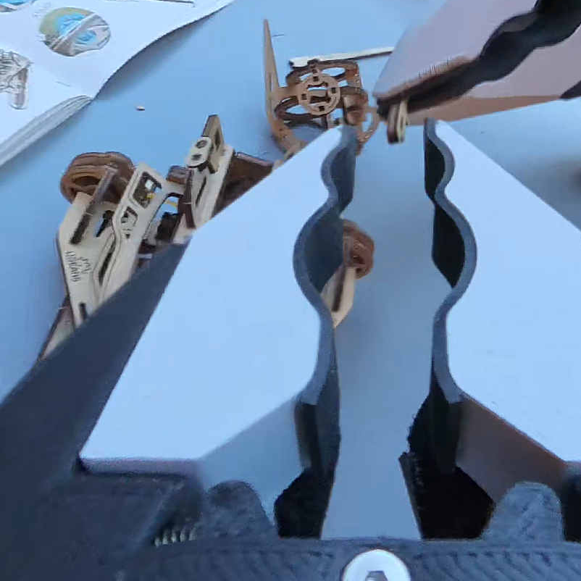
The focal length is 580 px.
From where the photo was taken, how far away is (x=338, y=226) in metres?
0.108

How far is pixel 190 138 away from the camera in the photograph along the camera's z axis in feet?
1.009

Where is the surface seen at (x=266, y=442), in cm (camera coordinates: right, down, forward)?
(-0.2, 1.6, 7.4)

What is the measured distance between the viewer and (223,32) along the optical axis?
0.352 meters

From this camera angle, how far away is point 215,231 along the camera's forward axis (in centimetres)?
10.1

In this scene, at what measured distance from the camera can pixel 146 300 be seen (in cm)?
9.1

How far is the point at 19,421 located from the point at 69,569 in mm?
21

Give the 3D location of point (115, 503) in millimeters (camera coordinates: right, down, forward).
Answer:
(-17, 20, 70)

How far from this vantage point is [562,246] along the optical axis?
88 mm

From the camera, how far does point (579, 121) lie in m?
0.425

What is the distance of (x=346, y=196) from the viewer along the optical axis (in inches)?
4.98

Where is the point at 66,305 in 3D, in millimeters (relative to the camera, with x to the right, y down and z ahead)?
(-77, 1, 231)

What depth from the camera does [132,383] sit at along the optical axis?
0.081 m
